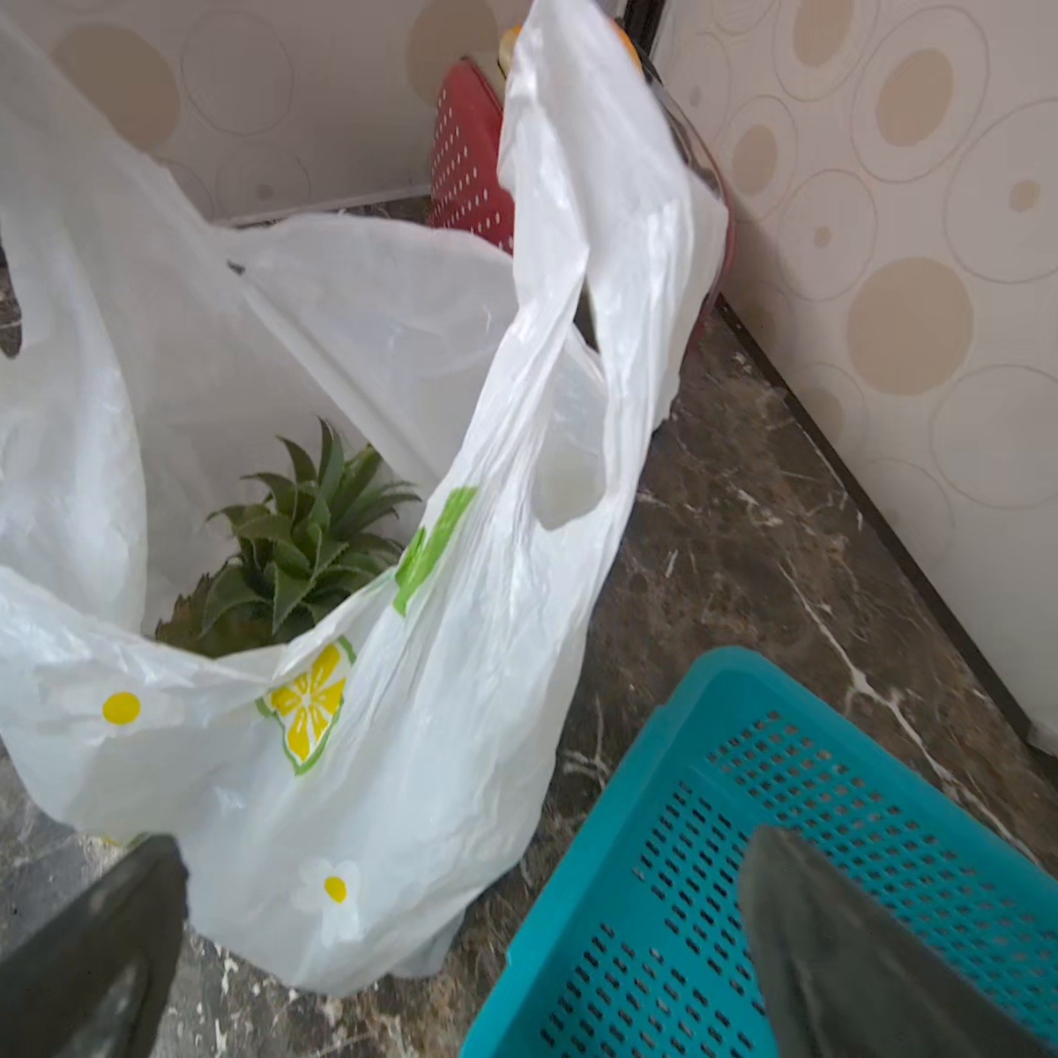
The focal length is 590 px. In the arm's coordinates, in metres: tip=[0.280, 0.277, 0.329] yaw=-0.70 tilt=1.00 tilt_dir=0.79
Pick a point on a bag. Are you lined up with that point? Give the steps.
Bag: pixel (339, 762)
Spot straight below the gripper: (427, 880)
Gap right in the image ≈ -0.036 m
Gap up in the image ≈ 0.038 m
Image right, in the arm's axes = (cos(yaw), sin(yaw)) = (cos(-0.70), sin(-0.70)) = (0.765, -0.644)
Image up, in the arm's axes = (-sin(yaw), cos(yaw)) = (0.644, 0.765)
Move = gap right * image right + gap up * image up = -0.036 * (0.765, -0.644) + 0.038 * (0.644, 0.765) = (-0.003, 0.052) m
Goal = tip + move = (0.280, 0.277) + (-0.003, 0.052) = (0.277, 0.329) m
Distance to move = sqrt((-0.003)^2 + 0.052^2) = 0.052 m
Lined up (within 0.02 m)? 0.052 >= 0.02, so no
